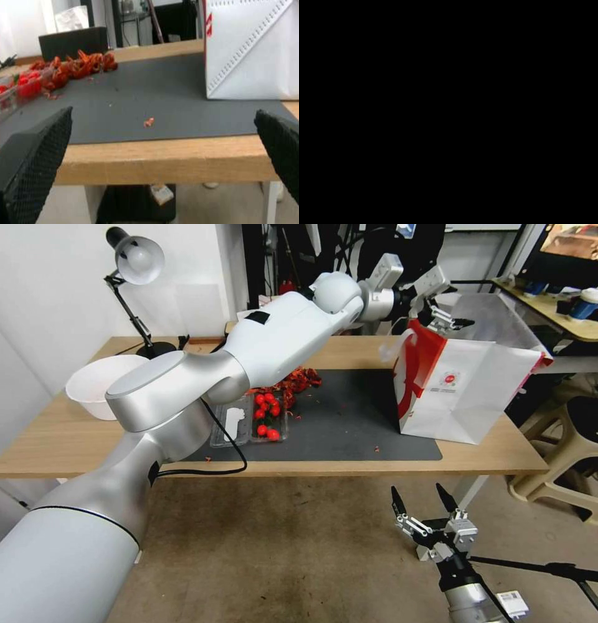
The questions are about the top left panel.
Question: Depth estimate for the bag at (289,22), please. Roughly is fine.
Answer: 10 in.

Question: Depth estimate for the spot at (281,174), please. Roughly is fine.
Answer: 4 in.

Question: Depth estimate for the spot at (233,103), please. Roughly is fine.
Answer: 11 in.

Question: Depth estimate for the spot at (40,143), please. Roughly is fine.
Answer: 3 in.

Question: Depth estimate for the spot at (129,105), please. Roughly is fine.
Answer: 13 in.

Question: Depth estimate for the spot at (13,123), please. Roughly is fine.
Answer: 13 in.

